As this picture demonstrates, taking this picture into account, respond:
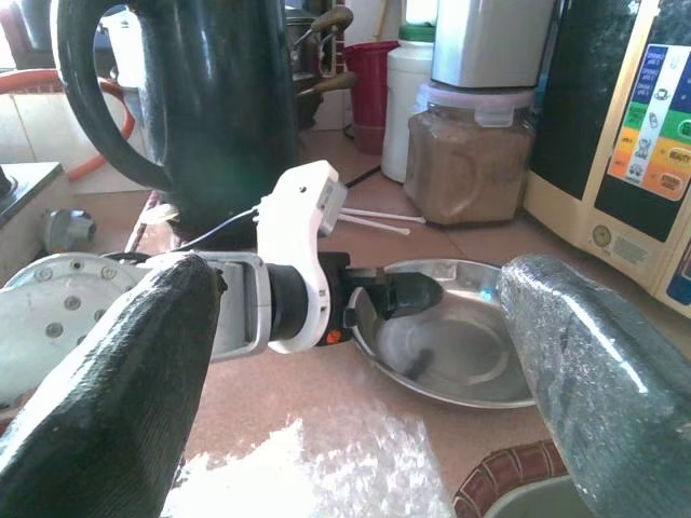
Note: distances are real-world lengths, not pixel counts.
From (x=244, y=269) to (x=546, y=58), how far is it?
394 millimetres

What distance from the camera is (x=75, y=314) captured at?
0.627 ft

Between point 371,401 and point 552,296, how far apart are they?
225 millimetres

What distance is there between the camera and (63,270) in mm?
192

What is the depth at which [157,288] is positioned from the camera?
79 mm

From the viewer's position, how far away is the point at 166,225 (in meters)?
0.500

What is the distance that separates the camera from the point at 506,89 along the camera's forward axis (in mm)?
445

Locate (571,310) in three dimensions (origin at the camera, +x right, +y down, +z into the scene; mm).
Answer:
(39, 10, 74)

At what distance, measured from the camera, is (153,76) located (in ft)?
1.257

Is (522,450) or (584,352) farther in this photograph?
(522,450)

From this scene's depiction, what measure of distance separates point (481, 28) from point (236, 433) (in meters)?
0.417

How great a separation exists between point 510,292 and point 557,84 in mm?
412

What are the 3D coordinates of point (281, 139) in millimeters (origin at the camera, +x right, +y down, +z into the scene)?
(-64, -117, 442)

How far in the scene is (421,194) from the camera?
1.628 feet

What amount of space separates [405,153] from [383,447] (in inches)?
17.40

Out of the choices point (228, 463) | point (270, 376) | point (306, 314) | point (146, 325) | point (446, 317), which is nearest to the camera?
point (146, 325)

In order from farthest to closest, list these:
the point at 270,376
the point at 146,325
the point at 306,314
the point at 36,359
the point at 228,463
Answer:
the point at 270,376, the point at 306,314, the point at 228,463, the point at 36,359, the point at 146,325

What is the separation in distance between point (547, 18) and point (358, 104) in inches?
13.24

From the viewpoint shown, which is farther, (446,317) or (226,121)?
(226,121)

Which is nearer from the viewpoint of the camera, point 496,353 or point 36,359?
point 36,359

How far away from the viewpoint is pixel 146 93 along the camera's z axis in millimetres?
396

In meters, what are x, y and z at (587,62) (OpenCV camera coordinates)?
(0.217, -0.170, 0.380)

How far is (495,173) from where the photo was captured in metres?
0.455
